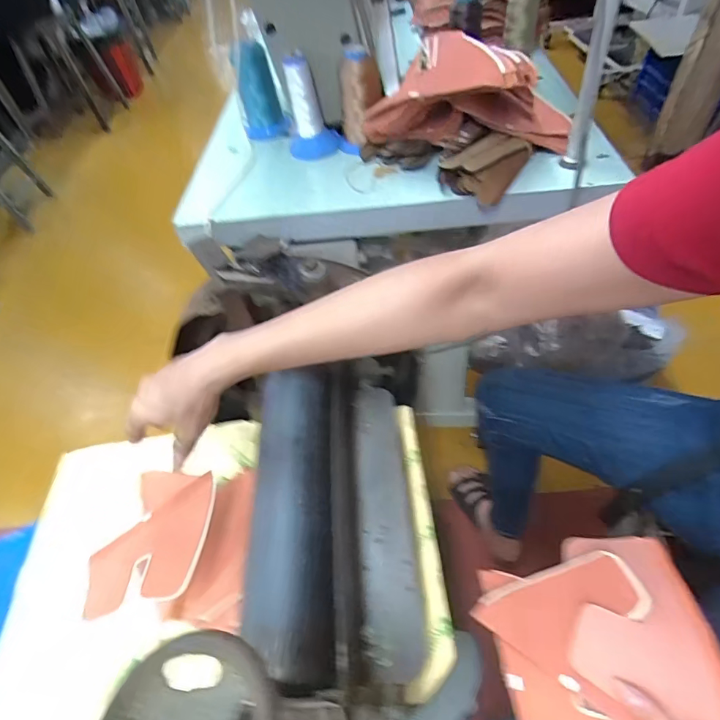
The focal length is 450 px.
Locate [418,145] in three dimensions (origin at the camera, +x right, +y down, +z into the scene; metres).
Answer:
(0.071, -0.261, 0.543)

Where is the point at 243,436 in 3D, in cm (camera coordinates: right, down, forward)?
(-16.5, 10.8, 63.1)

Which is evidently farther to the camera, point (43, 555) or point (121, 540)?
point (43, 555)

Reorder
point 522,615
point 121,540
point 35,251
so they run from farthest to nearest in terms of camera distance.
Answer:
point 35,251 > point 121,540 > point 522,615

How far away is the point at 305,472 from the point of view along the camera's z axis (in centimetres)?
42.4

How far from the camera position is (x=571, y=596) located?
361 millimetres

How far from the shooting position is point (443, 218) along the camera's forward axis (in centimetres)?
52.0

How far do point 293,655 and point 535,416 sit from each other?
0.43m

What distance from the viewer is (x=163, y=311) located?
212.8cm

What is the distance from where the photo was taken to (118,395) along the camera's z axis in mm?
1330

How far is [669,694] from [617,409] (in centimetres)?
30.2

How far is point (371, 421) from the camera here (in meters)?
0.54

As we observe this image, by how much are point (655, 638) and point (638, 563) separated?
5.3 cm

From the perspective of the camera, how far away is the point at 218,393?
367 millimetres

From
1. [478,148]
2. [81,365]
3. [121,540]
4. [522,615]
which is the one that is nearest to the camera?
[522,615]

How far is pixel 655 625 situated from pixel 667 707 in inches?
1.98

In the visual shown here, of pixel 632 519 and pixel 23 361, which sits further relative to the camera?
pixel 23 361

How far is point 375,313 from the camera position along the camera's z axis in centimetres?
33.2

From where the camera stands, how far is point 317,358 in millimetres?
360

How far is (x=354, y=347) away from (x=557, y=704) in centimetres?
30.5

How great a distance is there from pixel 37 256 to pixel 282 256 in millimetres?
2105

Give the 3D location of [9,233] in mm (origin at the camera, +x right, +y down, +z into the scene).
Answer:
(-1506, -545, 1920)

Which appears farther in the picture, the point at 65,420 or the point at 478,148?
the point at 65,420
